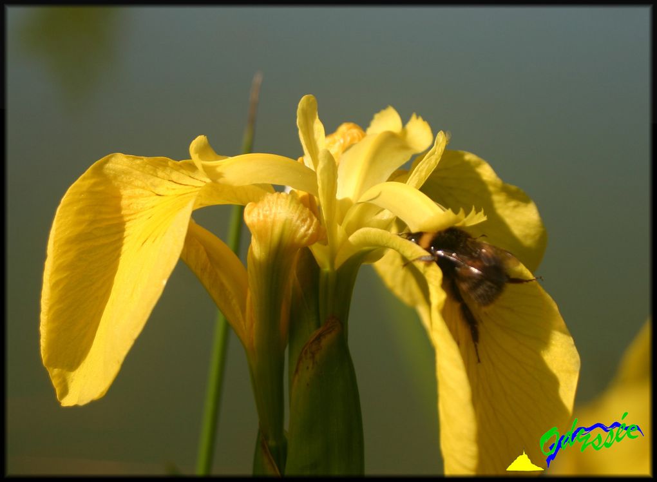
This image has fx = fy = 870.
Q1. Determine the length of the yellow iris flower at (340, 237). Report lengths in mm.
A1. I'd say 89mm.

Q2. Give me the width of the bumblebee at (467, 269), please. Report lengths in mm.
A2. Looks like 11mm.

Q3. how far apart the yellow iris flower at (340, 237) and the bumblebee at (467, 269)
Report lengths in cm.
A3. It's about 2.3cm.

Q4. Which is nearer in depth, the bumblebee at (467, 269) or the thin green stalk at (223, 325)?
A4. The bumblebee is closer.

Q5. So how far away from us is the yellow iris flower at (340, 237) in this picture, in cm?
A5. Depth: 15.4cm.

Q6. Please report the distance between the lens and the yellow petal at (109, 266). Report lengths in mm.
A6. Close to 148mm.

